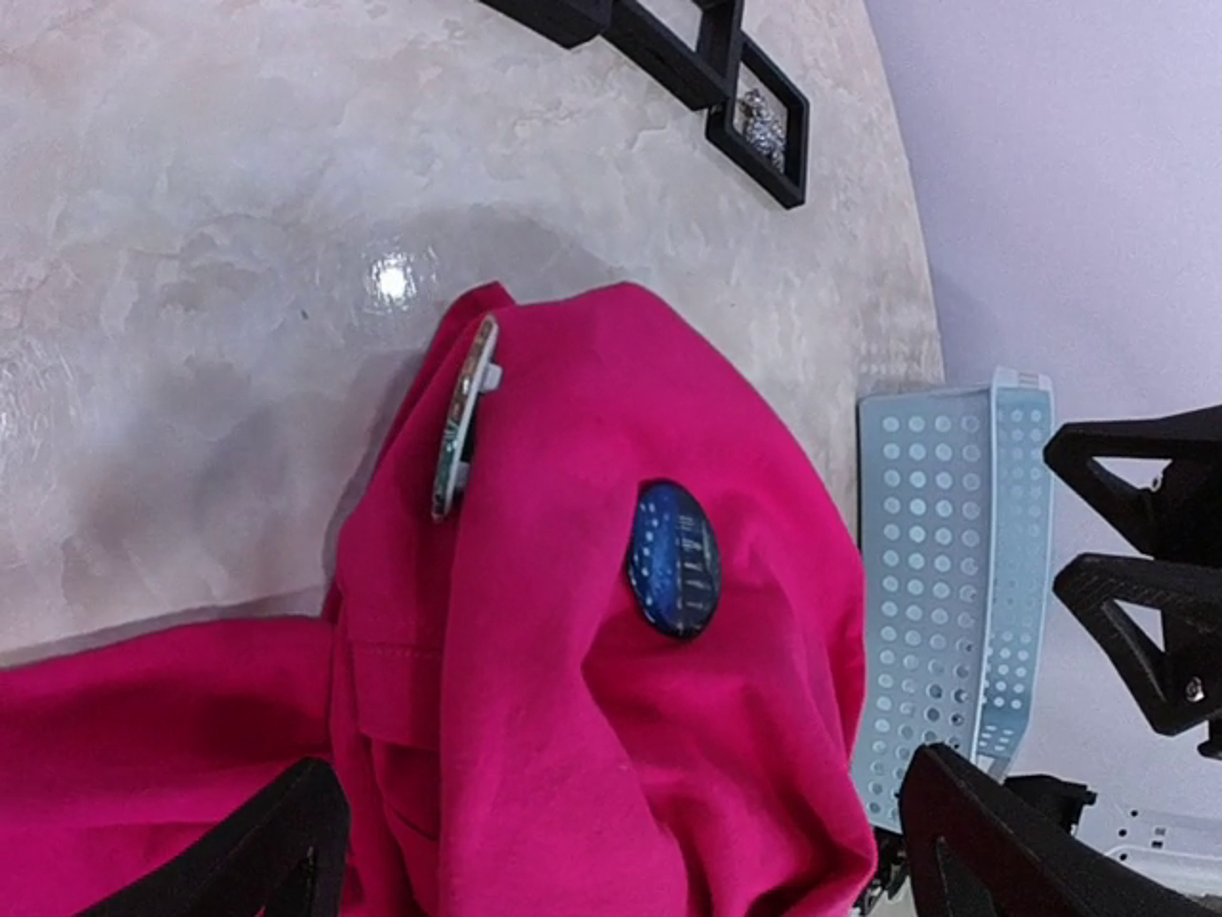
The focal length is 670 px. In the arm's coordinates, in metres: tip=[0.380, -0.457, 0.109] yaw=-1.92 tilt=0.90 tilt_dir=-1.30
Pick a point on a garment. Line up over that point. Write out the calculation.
Garment: at (573, 728)
Spot straight below the gripper: (530, 761)
Offset right in the image ≈ 0.008 m
Offset up in the image ≈ 0.005 m
Image right, in the arm's axes = (cos(yaw), sin(yaw)) = (cos(-1.92), sin(-1.92)) = (-0.342, -0.940)
Image up, in the arm's axes = (-sin(yaw), cos(yaw)) = (0.940, -0.342)
Move = offset right × image right + offset up × image up = 0.008 × (-0.342, -0.940) + 0.005 × (0.940, -0.342) = (0.002, -0.009) m
Target = tip + move = (0.380, -0.457) + (0.002, -0.009) = (0.382, -0.466) m
Length of the move = √(0.002² + (-0.009)²) = 0.009 m
Already lined up (within 0.02 m)? 0.009 < 0.02, so yes
